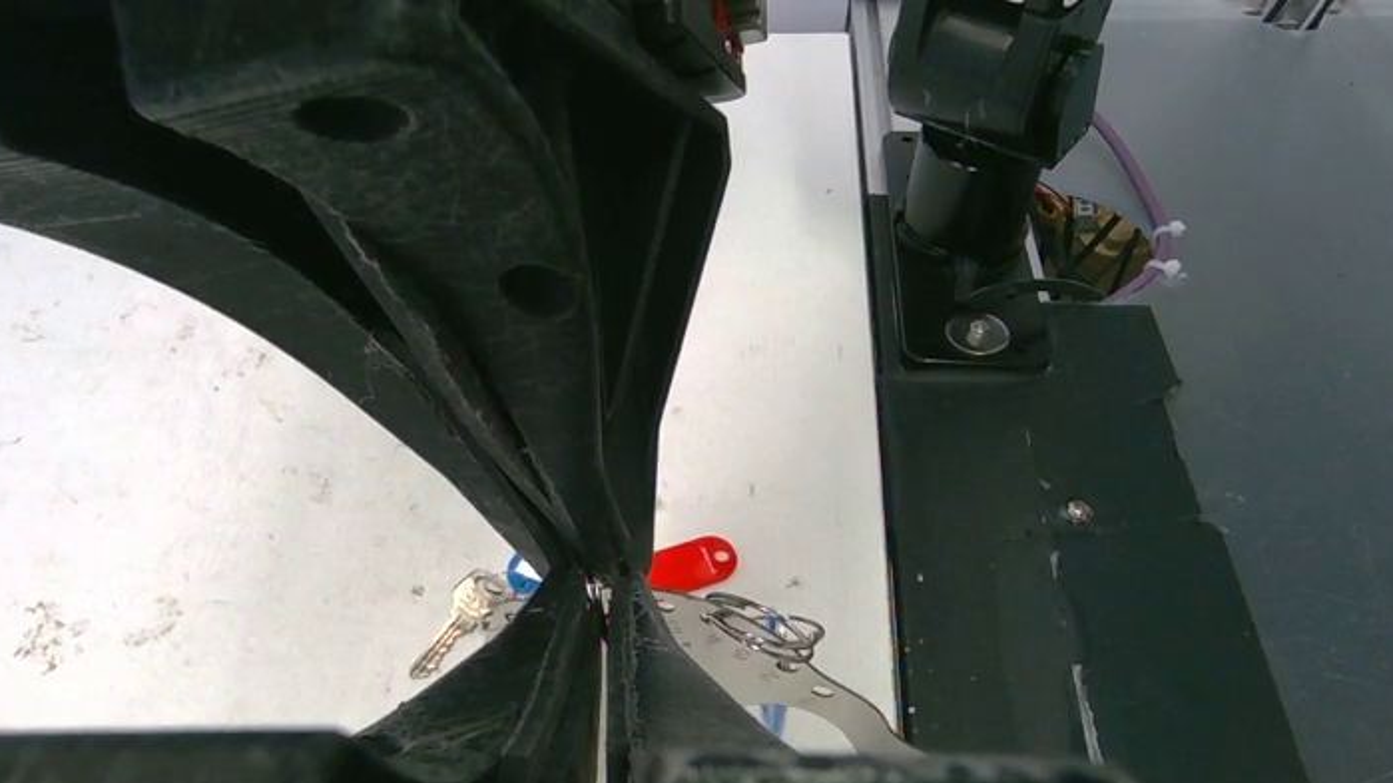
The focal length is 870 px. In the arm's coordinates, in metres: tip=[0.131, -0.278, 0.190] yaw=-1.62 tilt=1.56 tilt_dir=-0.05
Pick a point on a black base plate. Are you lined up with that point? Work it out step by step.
Black base plate: pixel (1087, 598)
Spot straight below the gripper: (601, 586)
Error right in the image ≈ 0.174 m
Error up in the image ≈ 0.100 m
Image right, in the arm's axes = (cos(yaw), sin(yaw)) = (cos(-1.62), sin(-1.62)) = (-0.049, -0.999)
Image up, in the arm's axes = (-sin(yaw), cos(yaw)) = (0.999, -0.049)
Move = error right × image right + error up × image up = 0.174 × (-0.049, -0.999) + 0.100 × (0.999, -0.049) = (0.091, -0.179) m
Target = tip + move = (0.131, -0.278) + (0.091, -0.179) = (0.222, -0.457) m
Distance to move = √(0.091² + (-0.179)²) = 0.201 m
Lined up (within 0.02 m)? 0.201 ≥ 0.02, so no
